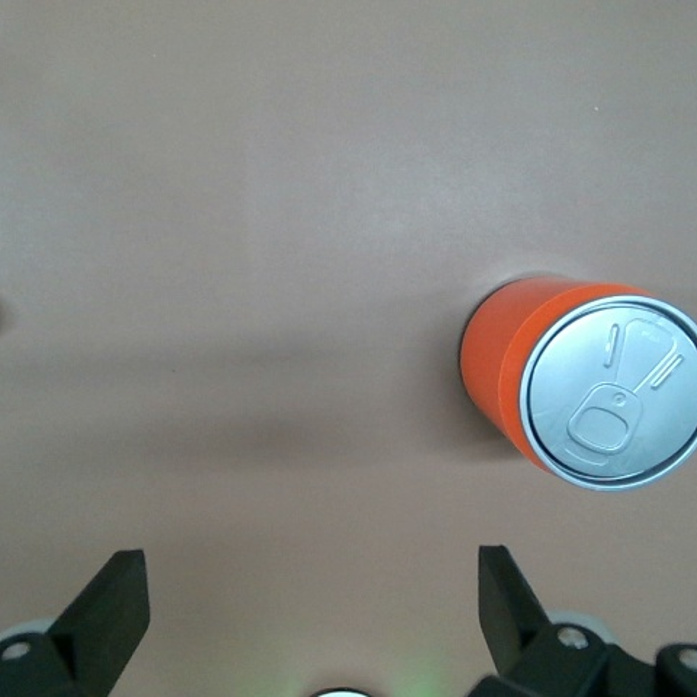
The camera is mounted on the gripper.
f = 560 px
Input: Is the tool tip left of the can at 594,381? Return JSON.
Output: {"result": true}
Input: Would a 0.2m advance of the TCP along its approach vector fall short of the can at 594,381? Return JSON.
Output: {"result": true}
